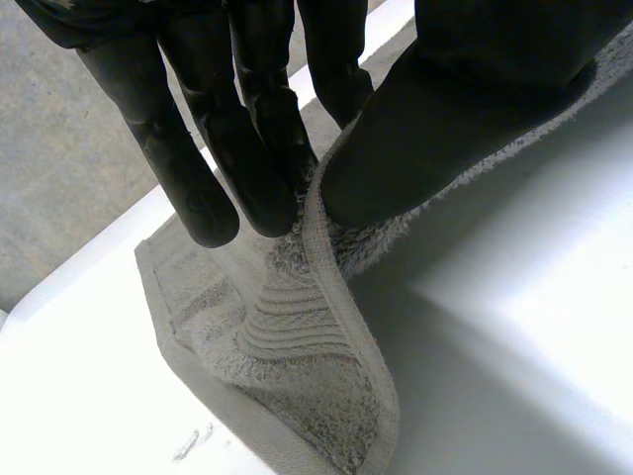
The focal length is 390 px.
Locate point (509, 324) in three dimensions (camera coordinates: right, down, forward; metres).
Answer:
(0.080, 0.035, 0.161)

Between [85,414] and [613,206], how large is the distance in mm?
347

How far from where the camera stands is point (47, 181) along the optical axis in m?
0.611

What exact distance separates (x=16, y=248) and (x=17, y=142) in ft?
0.558

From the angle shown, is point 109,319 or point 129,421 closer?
point 129,421

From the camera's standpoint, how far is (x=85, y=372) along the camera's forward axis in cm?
32.4

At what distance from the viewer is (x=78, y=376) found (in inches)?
12.78

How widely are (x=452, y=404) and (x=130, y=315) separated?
30.7 cm

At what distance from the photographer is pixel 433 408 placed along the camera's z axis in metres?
0.152

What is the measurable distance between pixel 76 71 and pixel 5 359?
1.373 feet

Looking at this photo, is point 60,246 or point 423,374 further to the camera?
point 60,246

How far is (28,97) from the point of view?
568 millimetres

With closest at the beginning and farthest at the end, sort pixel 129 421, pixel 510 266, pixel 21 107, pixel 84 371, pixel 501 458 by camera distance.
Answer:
pixel 501 458 < pixel 510 266 < pixel 129 421 < pixel 84 371 < pixel 21 107

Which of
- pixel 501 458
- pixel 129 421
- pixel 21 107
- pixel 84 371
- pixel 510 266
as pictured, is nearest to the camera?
pixel 501 458

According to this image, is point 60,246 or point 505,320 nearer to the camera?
point 505,320

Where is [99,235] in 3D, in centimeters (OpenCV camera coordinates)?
(-37.0, -1.0, 65.4)

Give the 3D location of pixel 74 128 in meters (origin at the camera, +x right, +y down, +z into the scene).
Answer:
(-0.382, -0.177, 0.605)

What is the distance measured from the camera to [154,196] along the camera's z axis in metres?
0.635

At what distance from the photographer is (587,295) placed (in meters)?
0.154

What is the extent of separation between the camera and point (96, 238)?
2.113 feet

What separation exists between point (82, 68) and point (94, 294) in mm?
365

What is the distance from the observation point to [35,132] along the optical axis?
58.4 cm
